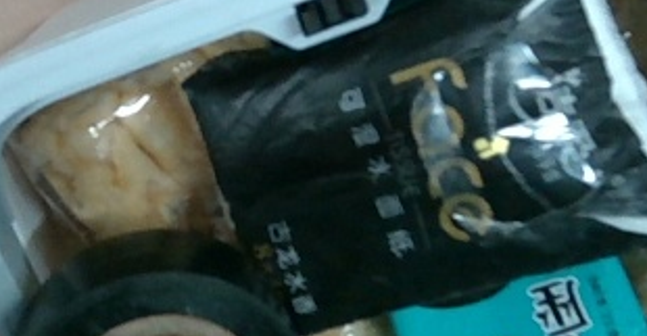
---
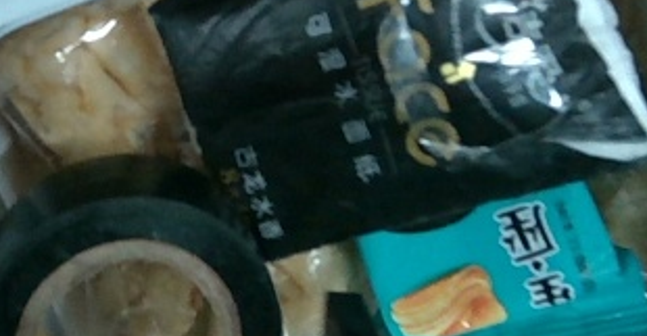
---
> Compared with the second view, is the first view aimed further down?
No.
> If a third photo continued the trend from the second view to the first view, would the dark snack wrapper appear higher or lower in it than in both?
Lower.
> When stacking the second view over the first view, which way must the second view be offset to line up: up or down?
Down.
